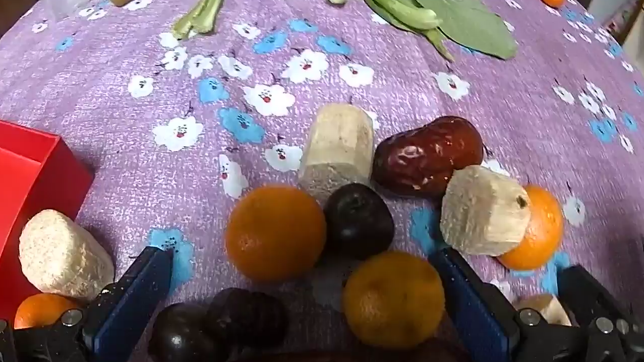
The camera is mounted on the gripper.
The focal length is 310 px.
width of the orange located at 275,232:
3.2 centimeters
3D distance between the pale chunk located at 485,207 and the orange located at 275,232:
6.8 centimeters
